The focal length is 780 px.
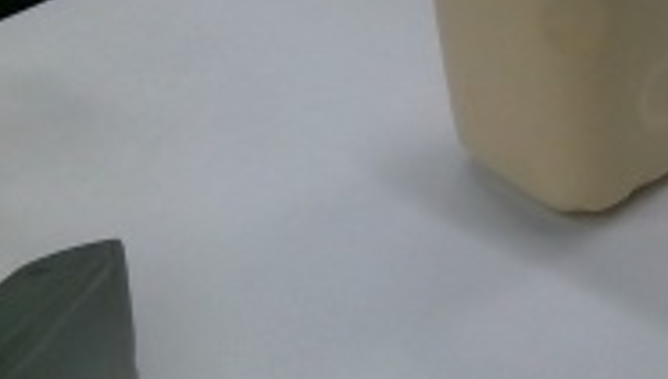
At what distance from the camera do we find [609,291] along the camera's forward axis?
0.251 m

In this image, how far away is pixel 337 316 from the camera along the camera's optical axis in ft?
0.893

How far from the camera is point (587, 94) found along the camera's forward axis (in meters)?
0.243

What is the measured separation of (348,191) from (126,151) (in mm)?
129

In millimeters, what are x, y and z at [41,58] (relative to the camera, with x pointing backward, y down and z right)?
(-514, -82, -184)

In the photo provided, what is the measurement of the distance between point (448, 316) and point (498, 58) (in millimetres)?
89

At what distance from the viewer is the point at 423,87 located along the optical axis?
381 mm

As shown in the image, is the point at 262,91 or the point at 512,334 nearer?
the point at 512,334

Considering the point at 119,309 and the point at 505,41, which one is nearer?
the point at 119,309

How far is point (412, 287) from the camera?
10.83 inches

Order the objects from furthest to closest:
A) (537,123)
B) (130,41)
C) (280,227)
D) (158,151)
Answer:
1. (130,41)
2. (158,151)
3. (280,227)
4. (537,123)

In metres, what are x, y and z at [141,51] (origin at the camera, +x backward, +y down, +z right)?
(-0.487, -0.083, -0.116)

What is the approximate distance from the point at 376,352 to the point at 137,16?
14.12 inches

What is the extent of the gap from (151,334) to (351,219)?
0.287 ft

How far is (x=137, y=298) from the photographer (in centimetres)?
30.6

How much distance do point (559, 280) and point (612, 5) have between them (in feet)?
0.304

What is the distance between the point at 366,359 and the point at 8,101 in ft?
1.032

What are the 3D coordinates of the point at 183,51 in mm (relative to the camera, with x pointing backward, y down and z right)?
(-474, -81, -88)

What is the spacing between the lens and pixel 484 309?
25.9 centimetres

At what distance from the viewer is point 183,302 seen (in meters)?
0.298

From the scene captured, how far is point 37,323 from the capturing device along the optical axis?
0.247 ft

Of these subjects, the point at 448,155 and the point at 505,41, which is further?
the point at 448,155

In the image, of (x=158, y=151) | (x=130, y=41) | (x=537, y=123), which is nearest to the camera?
(x=537, y=123)
